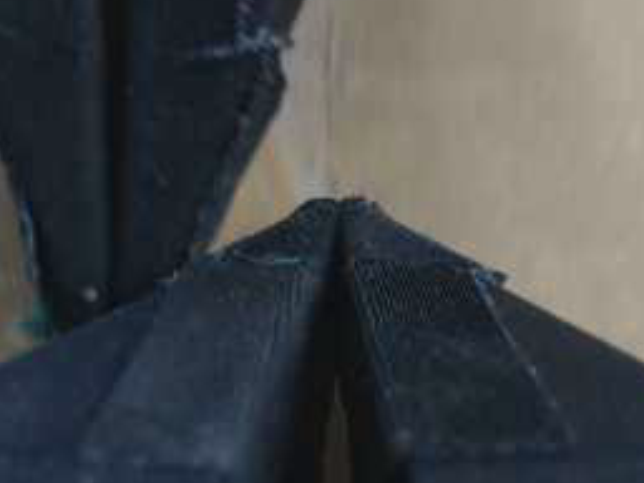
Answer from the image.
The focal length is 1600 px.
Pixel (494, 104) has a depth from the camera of 19 centimeters.
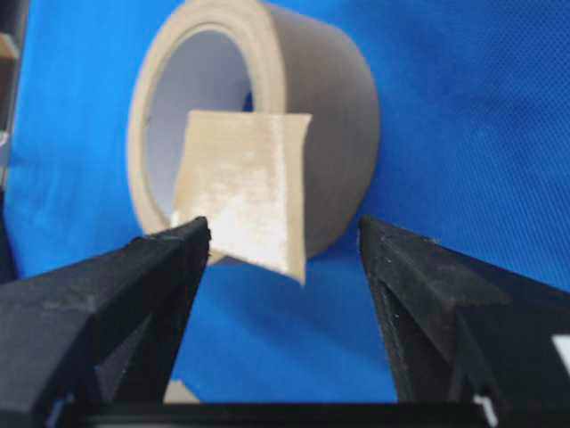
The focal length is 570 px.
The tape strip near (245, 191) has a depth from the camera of 19 centimeters.
